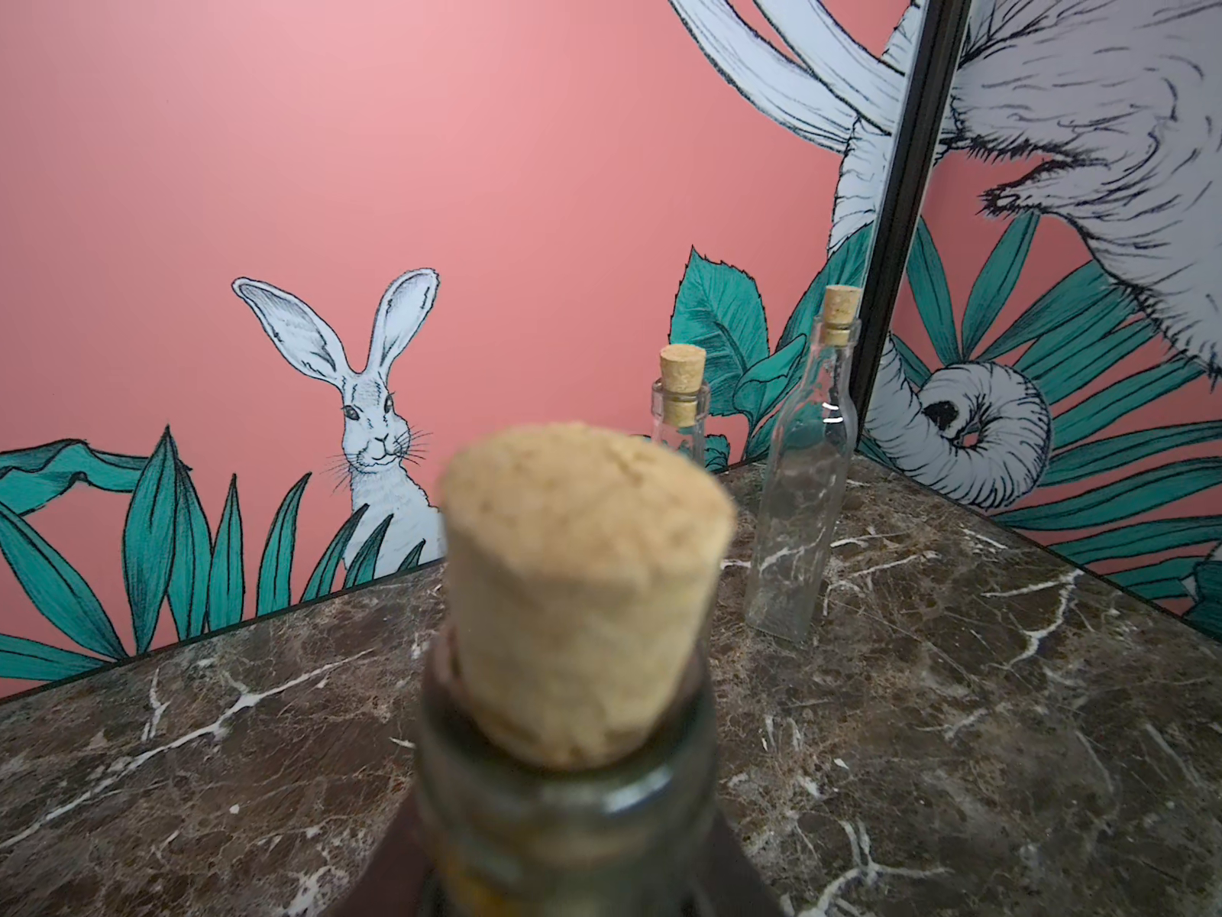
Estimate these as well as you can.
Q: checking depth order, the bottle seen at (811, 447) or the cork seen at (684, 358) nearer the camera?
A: the cork
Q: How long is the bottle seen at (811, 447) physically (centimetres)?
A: roughly 27.2 cm
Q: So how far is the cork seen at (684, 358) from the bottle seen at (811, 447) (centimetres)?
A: roughly 16.8 cm
